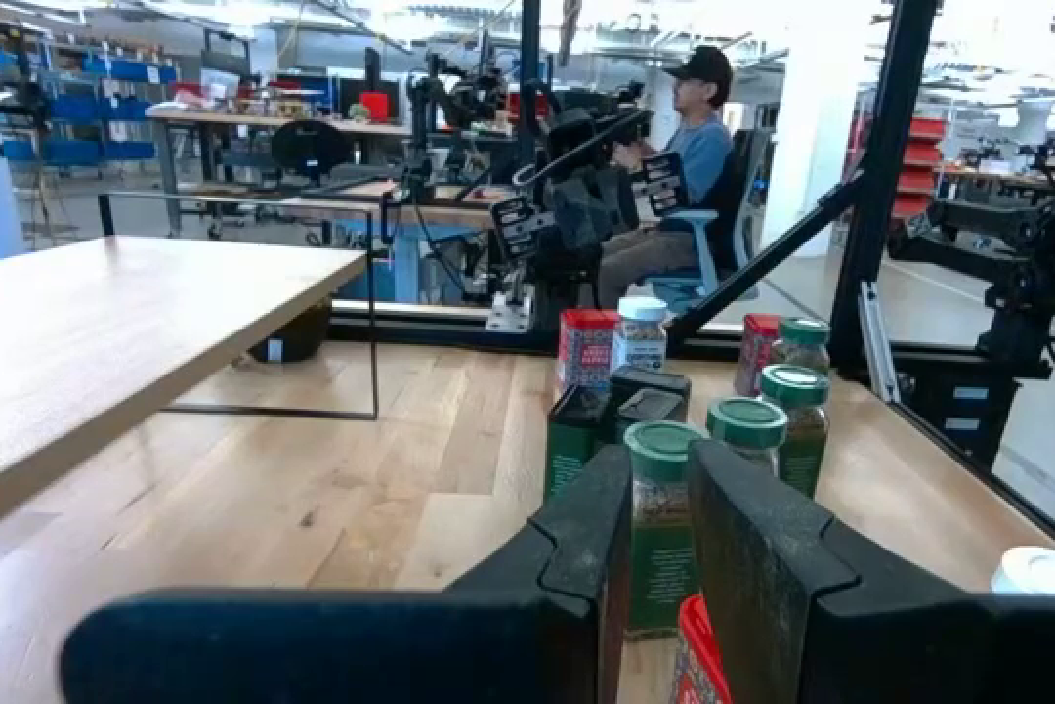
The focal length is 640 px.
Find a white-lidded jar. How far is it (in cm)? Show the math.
Position in the image: (639, 345)
Edges: (614, 333), (665, 333)
Size in pixels = 665 − 614 = 51 px
Real size ≈ 4.7 cm
Depth = focal length × real size / size in pixels = 640 × 4.7 / 51 = 59.0 cm
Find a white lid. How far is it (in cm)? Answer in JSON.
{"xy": [639, 306], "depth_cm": 57.3}
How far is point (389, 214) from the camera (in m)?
2.173
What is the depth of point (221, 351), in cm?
29.0
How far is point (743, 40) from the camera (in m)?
4.270
